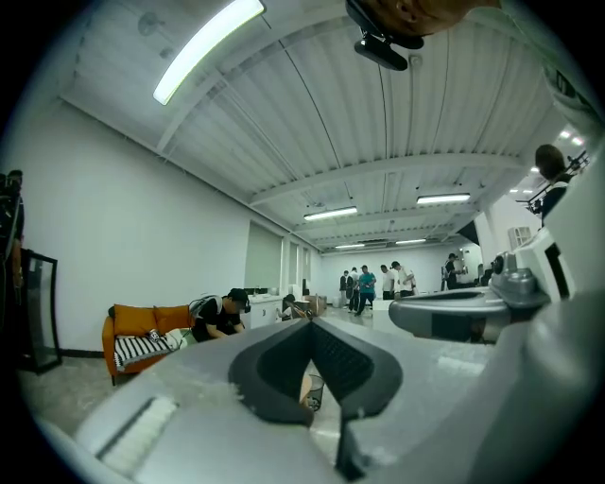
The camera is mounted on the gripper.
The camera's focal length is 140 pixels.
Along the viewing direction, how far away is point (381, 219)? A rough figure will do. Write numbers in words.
eleven feet
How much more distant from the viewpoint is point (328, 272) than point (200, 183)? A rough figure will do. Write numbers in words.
eleven feet
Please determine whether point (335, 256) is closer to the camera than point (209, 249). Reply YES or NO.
NO
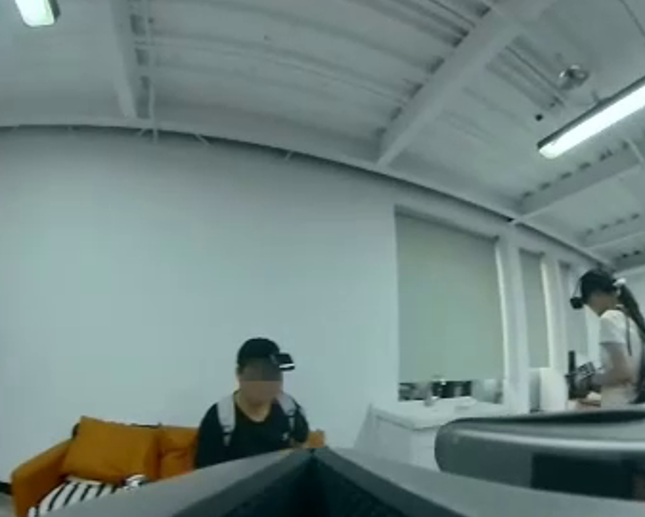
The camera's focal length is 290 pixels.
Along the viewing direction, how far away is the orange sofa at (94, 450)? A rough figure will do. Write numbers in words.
three feet
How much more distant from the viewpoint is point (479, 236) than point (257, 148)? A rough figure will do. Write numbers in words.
two feet
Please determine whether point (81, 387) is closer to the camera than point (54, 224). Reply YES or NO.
YES
